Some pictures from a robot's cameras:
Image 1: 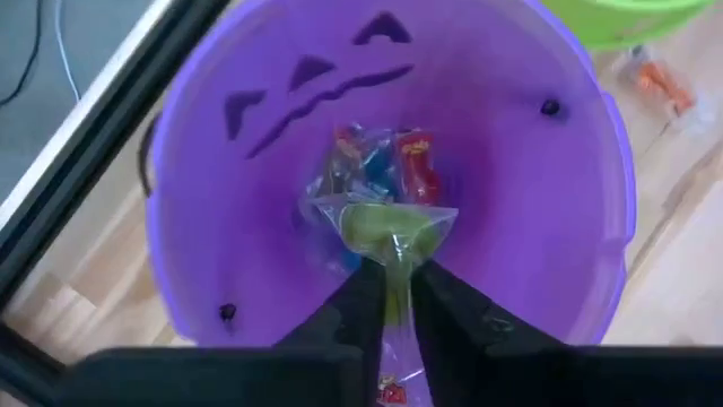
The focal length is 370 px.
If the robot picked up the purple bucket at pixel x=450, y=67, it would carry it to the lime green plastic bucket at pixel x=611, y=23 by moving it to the right in the frame.
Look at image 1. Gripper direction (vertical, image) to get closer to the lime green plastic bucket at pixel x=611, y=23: up.
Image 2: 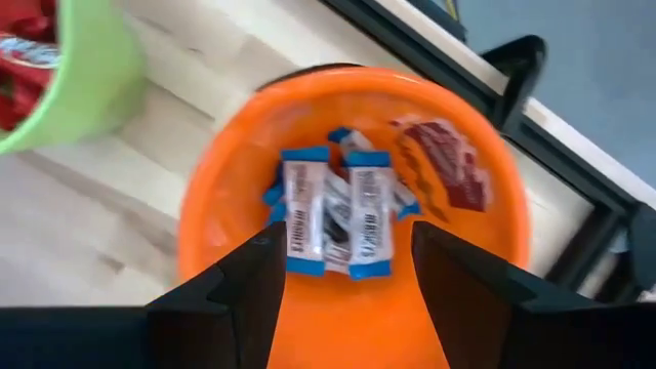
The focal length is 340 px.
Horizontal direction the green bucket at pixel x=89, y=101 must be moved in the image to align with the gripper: right.
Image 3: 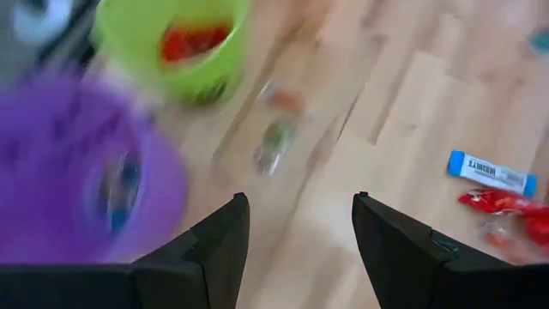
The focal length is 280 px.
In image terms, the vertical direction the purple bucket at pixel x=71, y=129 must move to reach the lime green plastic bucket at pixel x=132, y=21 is up.
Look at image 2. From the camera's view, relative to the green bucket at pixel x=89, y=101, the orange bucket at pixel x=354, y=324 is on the right.
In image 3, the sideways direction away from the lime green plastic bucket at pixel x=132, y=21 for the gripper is right.
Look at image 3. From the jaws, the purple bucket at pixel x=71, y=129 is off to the left as seen in the photo.
